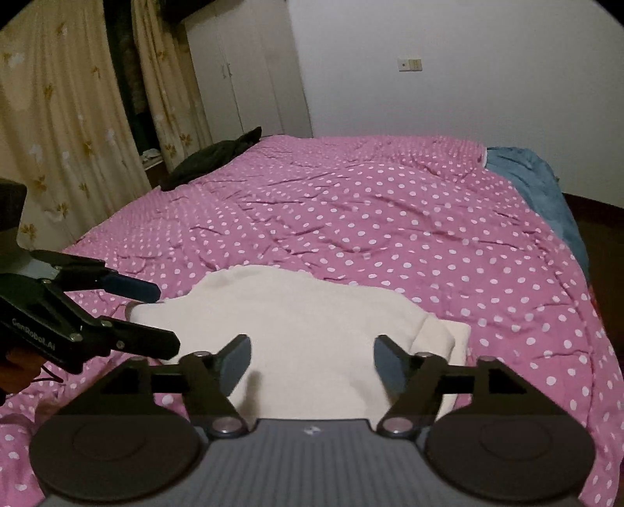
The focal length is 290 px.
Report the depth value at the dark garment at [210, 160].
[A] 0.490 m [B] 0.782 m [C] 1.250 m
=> C
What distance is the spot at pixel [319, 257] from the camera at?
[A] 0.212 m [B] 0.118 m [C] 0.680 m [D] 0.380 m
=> D
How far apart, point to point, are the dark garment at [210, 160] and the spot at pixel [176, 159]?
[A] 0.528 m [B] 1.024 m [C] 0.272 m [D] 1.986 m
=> B
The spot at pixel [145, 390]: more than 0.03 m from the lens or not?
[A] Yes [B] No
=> A
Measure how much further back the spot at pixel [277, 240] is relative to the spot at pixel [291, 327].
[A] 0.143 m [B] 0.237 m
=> B
